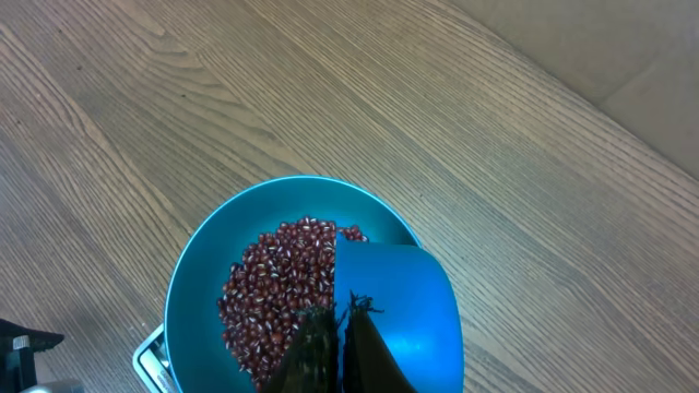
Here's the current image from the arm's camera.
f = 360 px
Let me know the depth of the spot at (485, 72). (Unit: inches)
14.8 in.
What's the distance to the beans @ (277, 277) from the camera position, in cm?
26.4 cm.
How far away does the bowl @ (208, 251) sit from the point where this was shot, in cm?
24.3 cm.
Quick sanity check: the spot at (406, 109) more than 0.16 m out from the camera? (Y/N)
Y.
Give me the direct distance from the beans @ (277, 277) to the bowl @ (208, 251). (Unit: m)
0.054 m.
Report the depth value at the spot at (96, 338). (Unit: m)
0.306 m.
